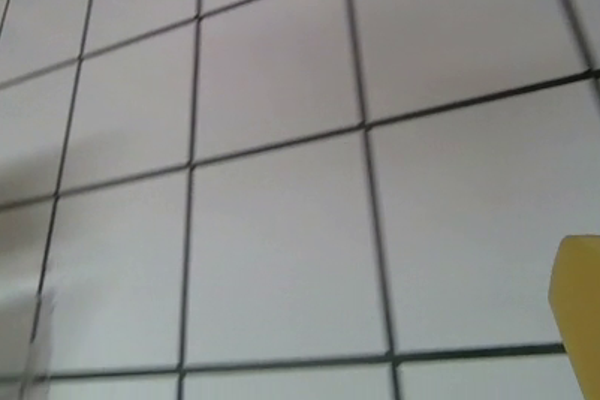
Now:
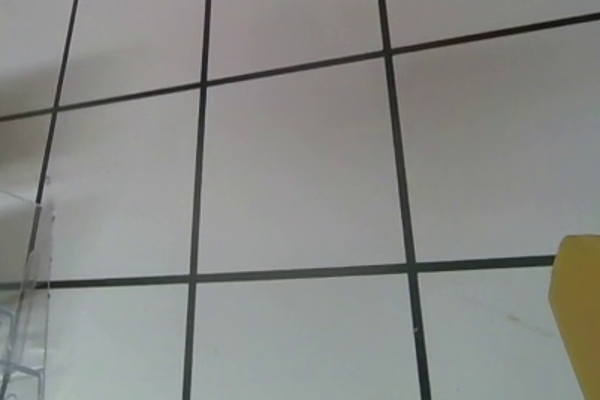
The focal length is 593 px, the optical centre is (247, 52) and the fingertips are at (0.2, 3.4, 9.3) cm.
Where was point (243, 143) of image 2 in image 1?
[230, 224]
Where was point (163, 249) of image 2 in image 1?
[154, 338]
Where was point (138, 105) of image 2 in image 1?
[131, 189]
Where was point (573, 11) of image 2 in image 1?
[548, 71]
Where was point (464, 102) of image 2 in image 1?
[441, 176]
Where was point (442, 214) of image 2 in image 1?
[422, 298]
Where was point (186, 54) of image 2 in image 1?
[175, 134]
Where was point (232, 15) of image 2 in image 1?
[218, 93]
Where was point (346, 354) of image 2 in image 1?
out of view
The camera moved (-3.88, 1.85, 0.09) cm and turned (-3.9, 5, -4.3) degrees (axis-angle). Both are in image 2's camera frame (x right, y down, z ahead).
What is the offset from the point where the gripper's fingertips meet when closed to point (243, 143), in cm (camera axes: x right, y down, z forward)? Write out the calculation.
Match in image 1: (230, 224)
Lens distortion: small
Corrected for the turn = (230, 224) rotated by (3.9, -5, 4.3) degrees = (167, 178)
Disparity in x = 167 - 243 = -76 px
Pixels from centre = 167 - 247 = -80 px
Depth = (focal length × move right - pixels from centre × move ahead) / disparity = (593 × (-3.88) - (-80) × 0.09) / (-76) = (-2300.84 - (-7.2)) / (-76) = -2293.64 / (-76) = 30.2 cm
Right of the camera = (x - centre x) × depth / focal length = (243 - 247) × 30.2 / 593 = -0.2 cm
Down from the camera = (y - centre y) × depth / focal length = (143 - 52) × 30.2 / 593 = 4.6 cm
Offset = (right, down, depth) - fingertips = (-0.2, 4.6, 30.2) - (0.2, 3.4, 9.3) = (-0.4, 1.2, 20.9) cm
If I closed now, would that point be between the fingertips? no
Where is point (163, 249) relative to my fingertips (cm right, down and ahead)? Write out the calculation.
Match in image 1: (154, 338)
Lens distortion: small
Corrected for the turn = (154, 338) rotated by (3.9, -5, 4.3) degrees = (84, 285)
Disparity in x = 84 - 163 = -79 px
Pixels from centre = 84 - 247 = -163 px
Depth = (focal length × move right - pixels from centre × move ahead) / disparity = (593 × (-3.88) - (-163) × 0.09) / (-79) = (-2300.84 - (-14.67)) / (-79) = -2286.17 / (-79) = 28.9 cm
Right of the camera = (x - centre x) × depth / focal length = (163 - 247) × 28.9 / 593 = -4.1 cm
Down from the camera = (y - centre y) × depth / focal length = (249 - 52) × 28.9 / 593 = 9.6 cm
Offset = (right, down, depth) - fingertips = (-4.1, 9.6, 28.9) - (0.2, 3.4, 9.3) = (-4.3, 6.2, 19.6) cm
If I closed now, would that point be between the fingertips? no
